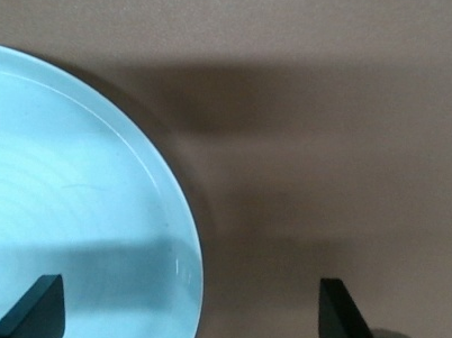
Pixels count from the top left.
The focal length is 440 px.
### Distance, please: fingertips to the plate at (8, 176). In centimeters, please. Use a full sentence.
The distance from the fingertips to the plate at (8, 176) is 8.6 centimeters.

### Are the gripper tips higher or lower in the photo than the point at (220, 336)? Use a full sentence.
The gripper tips are higher in the photo.

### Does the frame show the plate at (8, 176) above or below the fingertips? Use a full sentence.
The plate at (8, 176) appears above the fingertips in the frame.

